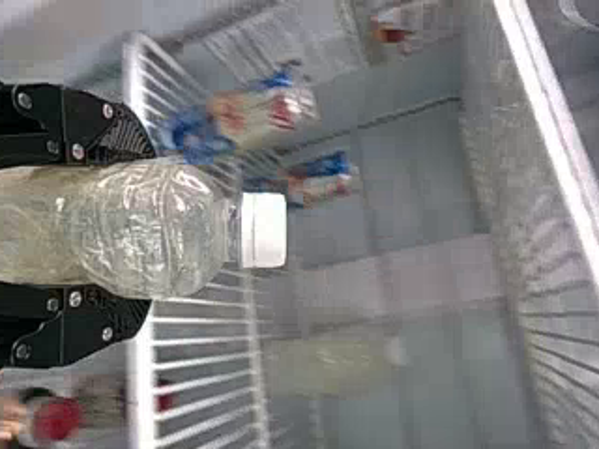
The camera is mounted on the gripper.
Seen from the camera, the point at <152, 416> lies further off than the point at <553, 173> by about 5 centimetres.
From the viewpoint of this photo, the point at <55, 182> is 13 centimetres away.
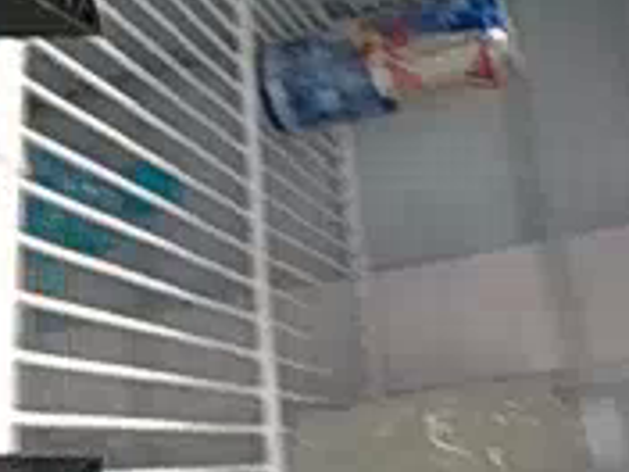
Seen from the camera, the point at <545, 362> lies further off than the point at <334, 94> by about 8 centimetres.
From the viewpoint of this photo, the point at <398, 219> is 55 centimetres away.
